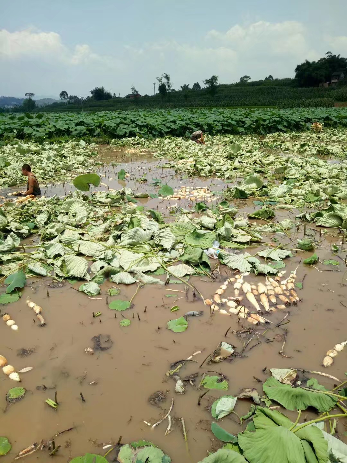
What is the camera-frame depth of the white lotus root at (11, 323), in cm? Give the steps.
Edge pixels: (3, 315), (17, 330)
Real size across the line of sight ≈ 16.0 cm
Size in the image = √((17 - 3)² + (330 - 315)²) = 21 px
Focal length ≈ 310 px
Distance from the camera = focal length · real size / size in the image = 310 · 16.0 / 21 = 236.2 cm
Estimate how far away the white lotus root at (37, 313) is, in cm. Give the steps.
Edge pixels: (28, 299), (44, 325)
Real size across the line of sight ≈ 25.2 cm
Size in the image = √((44 - 28)² + (325 - 299)²) = 31 px
Distance from the camera = focal length · real size / size in the image = 310 · 25.2 / 31 = 252.0 cm
